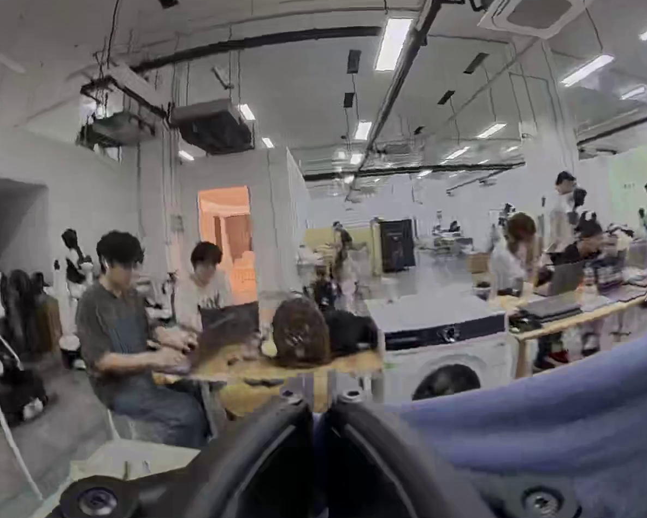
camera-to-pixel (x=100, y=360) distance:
1.1 m
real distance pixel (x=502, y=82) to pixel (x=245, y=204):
6.4 m
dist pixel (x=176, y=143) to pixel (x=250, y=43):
3.3 m
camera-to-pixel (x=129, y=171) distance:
5.1 m
